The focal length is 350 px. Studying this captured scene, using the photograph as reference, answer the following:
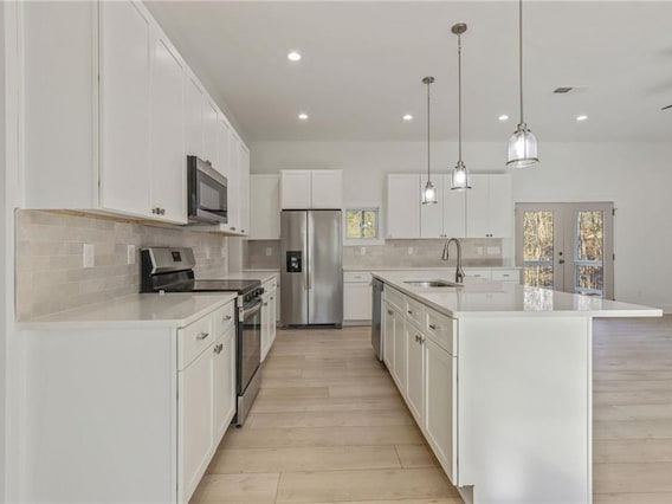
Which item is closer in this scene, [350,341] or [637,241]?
[350,341]

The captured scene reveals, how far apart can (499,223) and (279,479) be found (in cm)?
502

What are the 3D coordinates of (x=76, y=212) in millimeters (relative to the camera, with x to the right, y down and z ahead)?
(-1191, -182, 1606)

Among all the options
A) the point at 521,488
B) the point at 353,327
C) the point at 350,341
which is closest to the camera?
the point at 521,488

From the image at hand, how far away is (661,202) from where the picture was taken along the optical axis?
6072mm

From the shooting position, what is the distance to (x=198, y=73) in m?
3.33

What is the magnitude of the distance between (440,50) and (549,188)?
4075 millimetres

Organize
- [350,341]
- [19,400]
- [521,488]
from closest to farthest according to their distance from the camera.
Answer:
[19,400], [521,488], [350,341]

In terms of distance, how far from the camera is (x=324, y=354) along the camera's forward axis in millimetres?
3906

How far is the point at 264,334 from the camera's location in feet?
11.2

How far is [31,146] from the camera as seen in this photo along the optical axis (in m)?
1.38

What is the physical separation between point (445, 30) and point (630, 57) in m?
1.92

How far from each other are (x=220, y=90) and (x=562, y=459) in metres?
4.19

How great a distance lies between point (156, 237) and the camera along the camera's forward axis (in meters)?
2.64

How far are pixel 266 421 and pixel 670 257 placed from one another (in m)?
7.27

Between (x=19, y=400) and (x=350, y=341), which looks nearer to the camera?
(x=19, y=400)

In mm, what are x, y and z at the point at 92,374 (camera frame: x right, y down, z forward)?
(-944, 475, 1359)

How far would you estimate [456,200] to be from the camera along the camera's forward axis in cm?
555

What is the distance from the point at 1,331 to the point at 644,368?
480 cm

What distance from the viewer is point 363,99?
161 inches

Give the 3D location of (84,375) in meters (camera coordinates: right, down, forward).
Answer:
(-0.97, 0.48, 1.36)

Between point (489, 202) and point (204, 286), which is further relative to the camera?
point (489, 202)

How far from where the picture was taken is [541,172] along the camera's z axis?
602 cm
